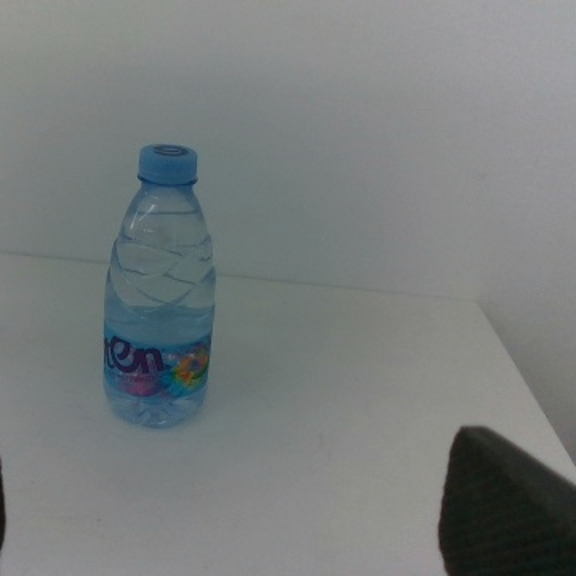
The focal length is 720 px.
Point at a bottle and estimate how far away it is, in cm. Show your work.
Position in the image: (159, 295)
Edges: (153, 426), (167, 145)
Size in the image = √((167 - 153)² + (426 - 145)²) = 281 px
True size ≈ 16.6 cm
Depth = focal length · true size / size in the image = 720 · 16.6 / 281 = 42.5 cm
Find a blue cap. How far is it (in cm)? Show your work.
Position in the image: (165, 159)
Edges: (140, 164), (196, 164)
Size in the image = 196 - 140 = 56 px
True size ≈ 3.0 cm
Depth = focal length · true size / size in the image = 720 · 3.0 / 56 = 38.6 cm
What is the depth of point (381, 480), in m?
0.427
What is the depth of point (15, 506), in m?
0.376
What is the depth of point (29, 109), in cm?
62.3
